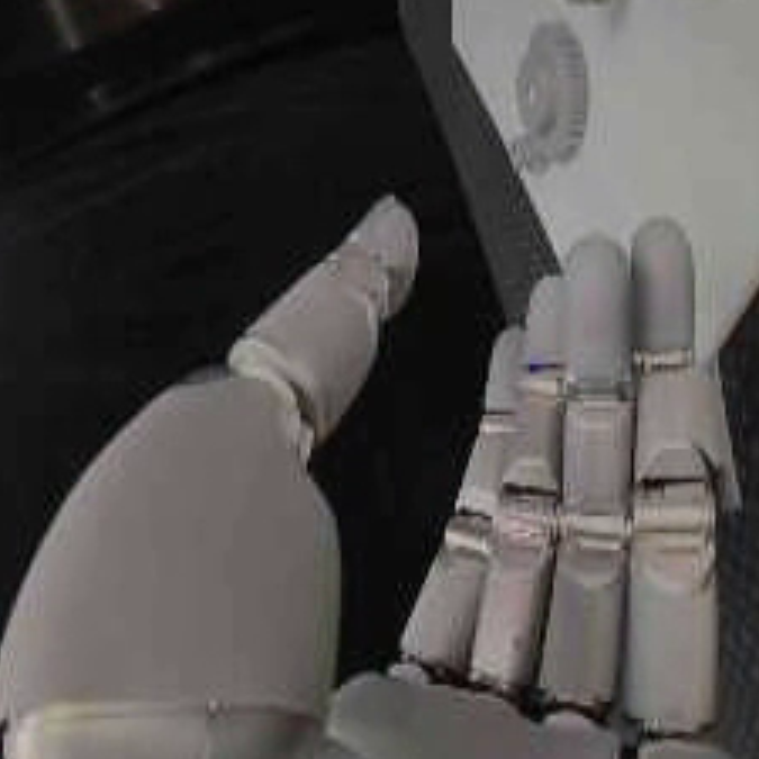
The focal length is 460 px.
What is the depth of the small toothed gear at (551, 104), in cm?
20.0
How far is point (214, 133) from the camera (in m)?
1.287
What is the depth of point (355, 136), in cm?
120.4
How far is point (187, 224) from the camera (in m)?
1.146
